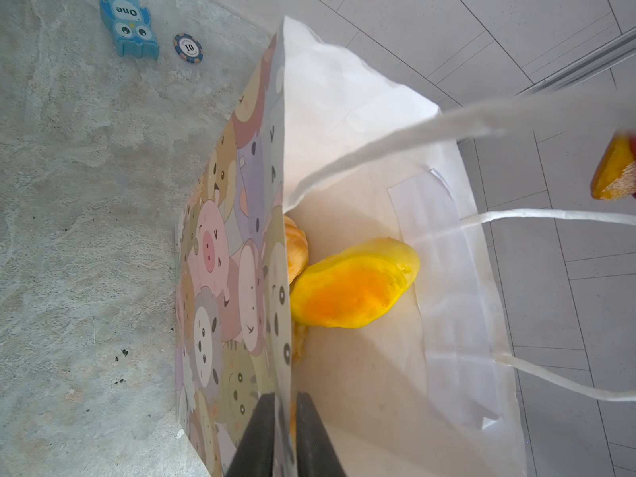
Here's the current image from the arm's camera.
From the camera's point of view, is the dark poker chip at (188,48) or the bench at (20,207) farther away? dark poker chip
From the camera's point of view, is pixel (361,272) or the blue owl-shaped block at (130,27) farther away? blue owl-shaped block at (130,27)
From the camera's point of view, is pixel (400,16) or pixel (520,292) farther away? pixel (520,292)
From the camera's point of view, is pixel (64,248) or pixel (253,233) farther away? pixel (64,248)
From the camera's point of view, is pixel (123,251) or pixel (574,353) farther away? pixel (574,353)
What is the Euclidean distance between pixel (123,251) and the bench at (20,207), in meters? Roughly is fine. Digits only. 0.09
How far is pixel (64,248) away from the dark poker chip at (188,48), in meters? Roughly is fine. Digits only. 0.29
